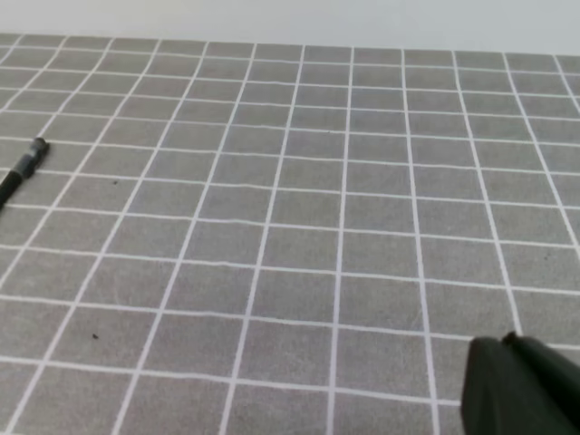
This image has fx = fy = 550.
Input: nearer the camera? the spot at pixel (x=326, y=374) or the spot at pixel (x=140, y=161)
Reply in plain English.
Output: The spot at pixel (x=326, y=374) sits closer.
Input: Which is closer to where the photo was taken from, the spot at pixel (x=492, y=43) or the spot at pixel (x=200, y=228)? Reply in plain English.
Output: The spot at pixel (x=200, y=228), it seems.
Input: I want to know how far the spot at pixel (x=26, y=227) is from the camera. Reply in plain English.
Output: Estimated at 36.3 cm.
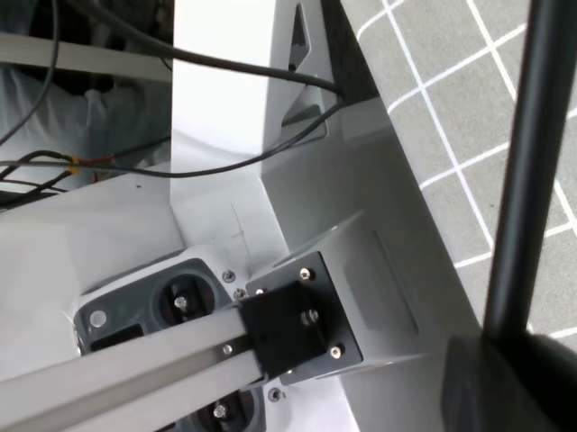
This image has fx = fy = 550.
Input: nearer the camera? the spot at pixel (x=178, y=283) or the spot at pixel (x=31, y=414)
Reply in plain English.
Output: The spot at pixel (x=31, y=414) sits closer.
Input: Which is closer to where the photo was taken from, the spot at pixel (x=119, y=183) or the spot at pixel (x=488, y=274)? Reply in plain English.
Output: The spot at pixel (x=488, y=274), it seems.
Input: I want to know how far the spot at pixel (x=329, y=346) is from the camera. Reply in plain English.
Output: Estimated at 34.1 cm.
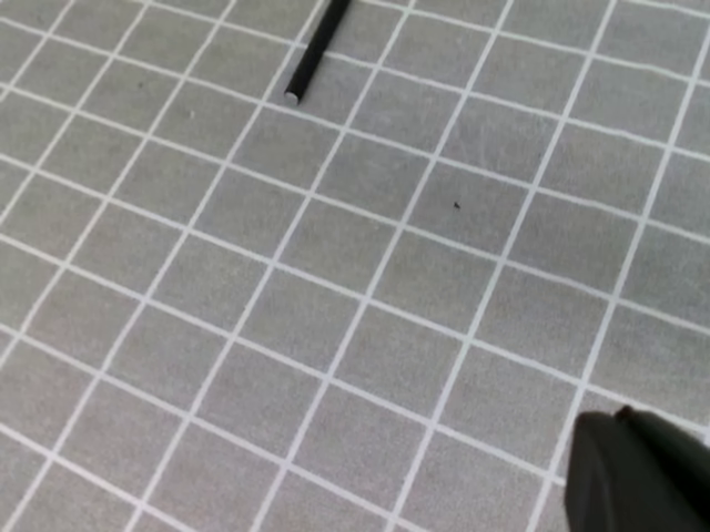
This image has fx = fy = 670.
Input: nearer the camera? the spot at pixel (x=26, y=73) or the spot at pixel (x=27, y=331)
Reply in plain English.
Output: The spot at pixel (x=27, y=331) sits closer.
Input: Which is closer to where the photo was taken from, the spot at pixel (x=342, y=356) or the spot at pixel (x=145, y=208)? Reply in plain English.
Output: The spot at pixel (x=342, y=356), it seems.
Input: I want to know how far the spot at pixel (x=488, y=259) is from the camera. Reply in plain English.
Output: Estimated at 30.6 cm.
